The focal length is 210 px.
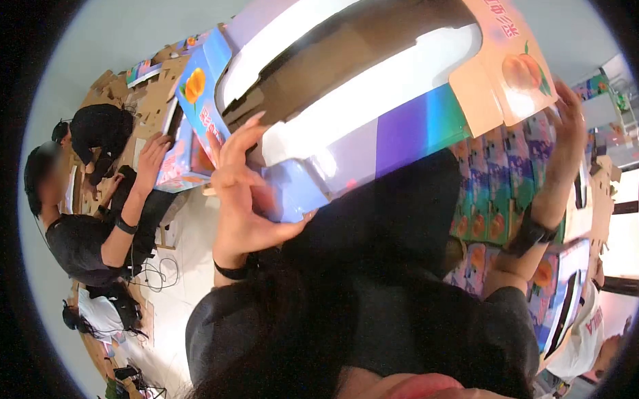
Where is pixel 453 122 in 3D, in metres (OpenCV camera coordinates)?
(0.110, -0.065, 0.139)

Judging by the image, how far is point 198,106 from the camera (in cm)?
20.8

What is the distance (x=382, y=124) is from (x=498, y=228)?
560 millimetres

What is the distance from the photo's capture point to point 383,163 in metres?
0.18

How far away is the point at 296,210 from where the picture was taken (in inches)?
8.63

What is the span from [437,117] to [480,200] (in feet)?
1.93

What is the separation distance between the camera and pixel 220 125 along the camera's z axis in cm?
21.0

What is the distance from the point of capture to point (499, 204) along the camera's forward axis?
1.448ft

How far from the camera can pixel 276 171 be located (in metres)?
0.20

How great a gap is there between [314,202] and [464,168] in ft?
2.29

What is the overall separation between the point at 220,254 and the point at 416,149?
0.813 ft

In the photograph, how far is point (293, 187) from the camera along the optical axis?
20.5 centimetres

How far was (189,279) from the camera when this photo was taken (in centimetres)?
92.6

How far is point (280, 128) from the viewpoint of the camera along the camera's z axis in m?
0.18

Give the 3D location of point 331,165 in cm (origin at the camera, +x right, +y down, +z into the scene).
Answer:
(1.1, -3.2, 19.2)

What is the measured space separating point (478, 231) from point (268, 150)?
682 mm

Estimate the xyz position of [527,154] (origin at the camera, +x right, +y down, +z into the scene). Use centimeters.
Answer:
(51.4, -11.6, 31.6)
